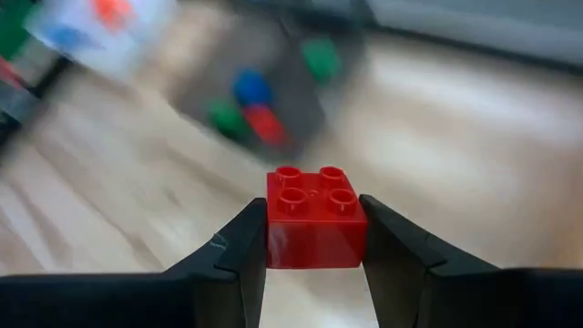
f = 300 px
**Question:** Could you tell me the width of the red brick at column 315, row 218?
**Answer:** 30 millimeters

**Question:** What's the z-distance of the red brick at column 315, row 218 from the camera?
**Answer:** 89 millimeters

